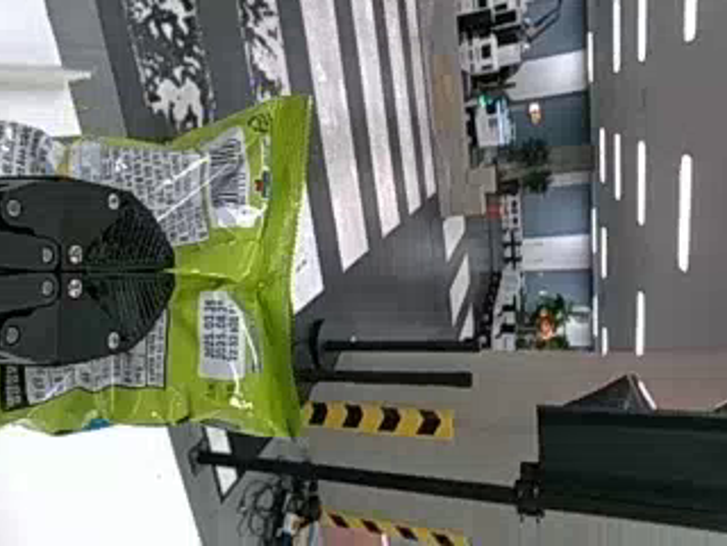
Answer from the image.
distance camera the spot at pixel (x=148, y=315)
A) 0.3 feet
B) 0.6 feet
B
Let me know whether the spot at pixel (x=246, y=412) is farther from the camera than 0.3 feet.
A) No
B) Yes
B
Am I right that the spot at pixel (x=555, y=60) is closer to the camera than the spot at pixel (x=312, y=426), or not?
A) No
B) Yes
A
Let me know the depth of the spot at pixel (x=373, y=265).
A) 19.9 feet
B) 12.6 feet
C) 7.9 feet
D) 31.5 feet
B
